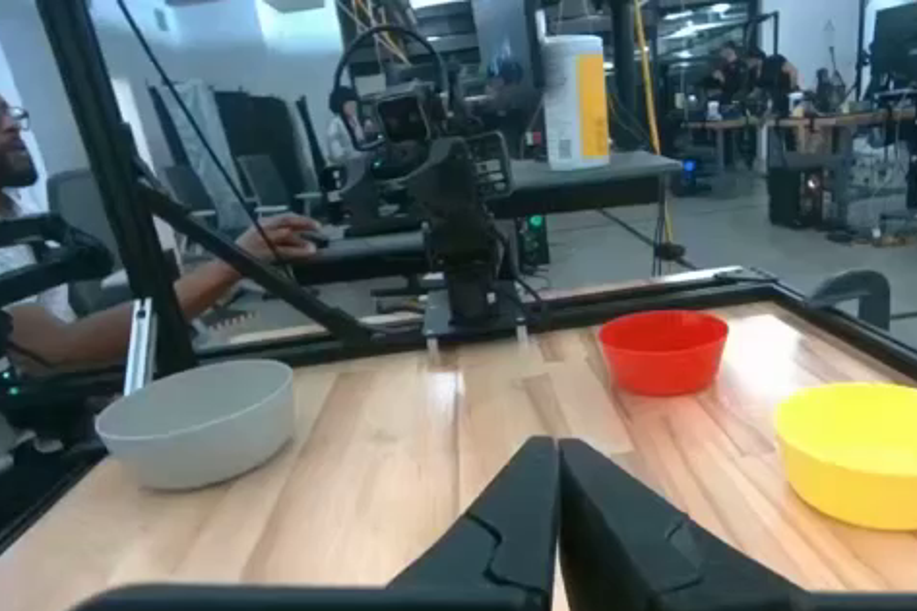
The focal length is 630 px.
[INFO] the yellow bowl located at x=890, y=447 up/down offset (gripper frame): down: 0.149m
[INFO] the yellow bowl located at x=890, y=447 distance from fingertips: 0.396m
